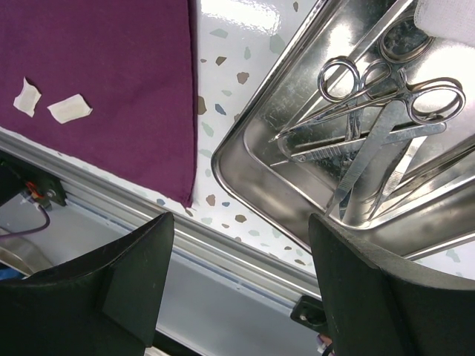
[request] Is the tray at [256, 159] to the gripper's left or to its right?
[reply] From what I can see, right.
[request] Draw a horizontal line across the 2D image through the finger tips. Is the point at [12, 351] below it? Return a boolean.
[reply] True.
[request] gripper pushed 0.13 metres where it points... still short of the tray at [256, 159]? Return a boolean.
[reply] False
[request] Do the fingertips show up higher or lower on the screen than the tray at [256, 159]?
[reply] The fingertips are lower in the 2D image.
